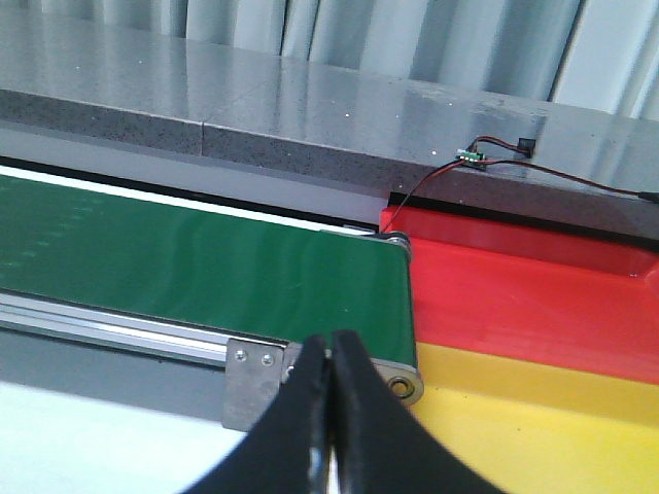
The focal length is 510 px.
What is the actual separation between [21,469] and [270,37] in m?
0.98

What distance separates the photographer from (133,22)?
1.12 m

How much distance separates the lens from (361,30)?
111.1cm

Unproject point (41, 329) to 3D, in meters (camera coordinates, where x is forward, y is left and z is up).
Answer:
(0.304, 0.169, -0.056)

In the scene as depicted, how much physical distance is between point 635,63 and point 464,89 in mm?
338

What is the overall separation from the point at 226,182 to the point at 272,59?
52.1 centimetres

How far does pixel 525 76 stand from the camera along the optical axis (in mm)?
1090

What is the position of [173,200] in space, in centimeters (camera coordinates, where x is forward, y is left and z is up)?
(59.7, 17.9, 4.1)

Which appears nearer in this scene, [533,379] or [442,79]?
[533,379]

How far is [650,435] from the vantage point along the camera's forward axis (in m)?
0.36

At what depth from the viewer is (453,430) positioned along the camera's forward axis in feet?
1.12

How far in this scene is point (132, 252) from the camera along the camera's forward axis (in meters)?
0.35

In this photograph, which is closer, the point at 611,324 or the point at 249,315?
the point at 249,315

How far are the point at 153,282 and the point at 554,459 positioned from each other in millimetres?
282

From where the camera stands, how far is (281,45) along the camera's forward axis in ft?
3.64

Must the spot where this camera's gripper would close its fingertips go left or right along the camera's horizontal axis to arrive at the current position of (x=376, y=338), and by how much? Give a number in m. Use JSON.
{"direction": "right", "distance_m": 0.028}

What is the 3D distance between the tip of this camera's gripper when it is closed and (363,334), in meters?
0.20

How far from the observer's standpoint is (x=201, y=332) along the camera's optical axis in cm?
29.3

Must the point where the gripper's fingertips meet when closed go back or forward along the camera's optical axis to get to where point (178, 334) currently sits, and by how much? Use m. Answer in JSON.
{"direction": "forward", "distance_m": 0.177}

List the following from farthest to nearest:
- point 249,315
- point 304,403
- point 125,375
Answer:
1. point 125,375
2. point 249,315
3. point 304,403

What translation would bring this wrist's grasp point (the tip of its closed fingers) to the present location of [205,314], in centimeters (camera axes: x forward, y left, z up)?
(18.7, 7.5, -1.6)

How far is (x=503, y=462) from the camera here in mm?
322

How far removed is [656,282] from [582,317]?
0.456 feet

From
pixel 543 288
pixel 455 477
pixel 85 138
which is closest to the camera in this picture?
pixel 455 477

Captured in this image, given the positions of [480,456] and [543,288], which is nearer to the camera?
[480,456]

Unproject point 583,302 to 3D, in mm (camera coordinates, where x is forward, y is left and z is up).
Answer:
(519, -261, -68)

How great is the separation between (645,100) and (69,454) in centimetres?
118.6
